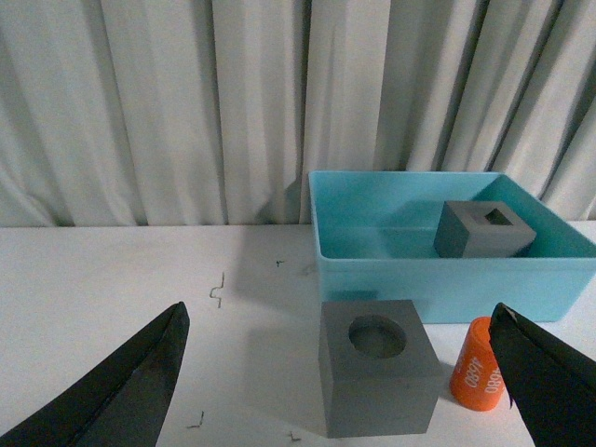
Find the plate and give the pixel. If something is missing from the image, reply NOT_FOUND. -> NOT_FOUND
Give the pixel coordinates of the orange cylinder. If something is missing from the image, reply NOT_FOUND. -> column 472, row 377
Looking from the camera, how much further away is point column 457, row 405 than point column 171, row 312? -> approximately 26.2 centimetres
